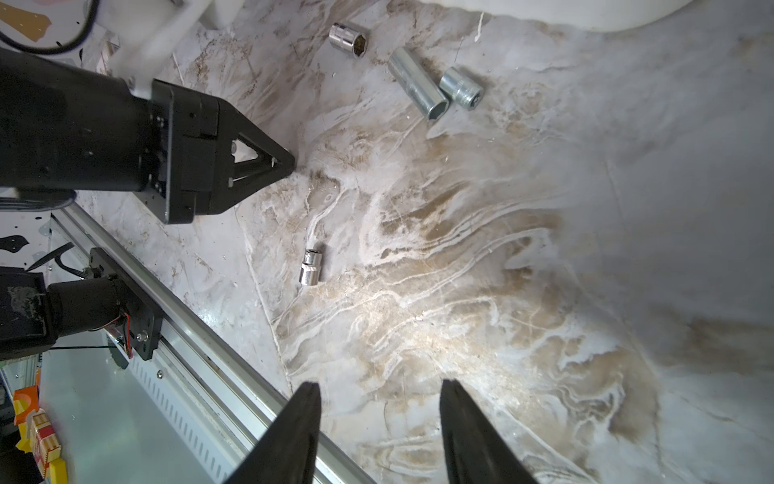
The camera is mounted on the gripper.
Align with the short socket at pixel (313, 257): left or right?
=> left
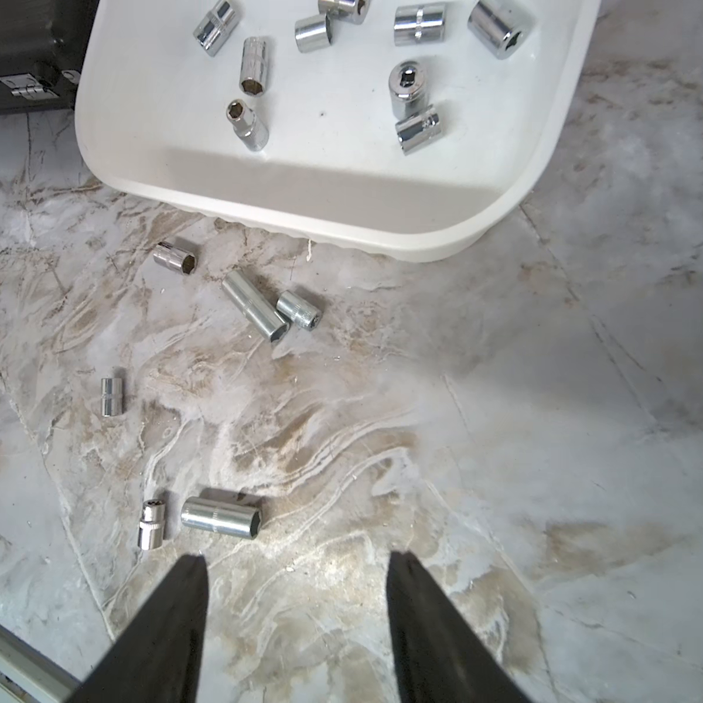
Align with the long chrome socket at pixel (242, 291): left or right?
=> left
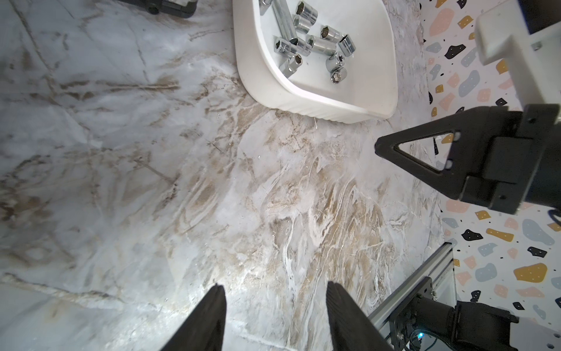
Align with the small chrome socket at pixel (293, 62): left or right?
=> right
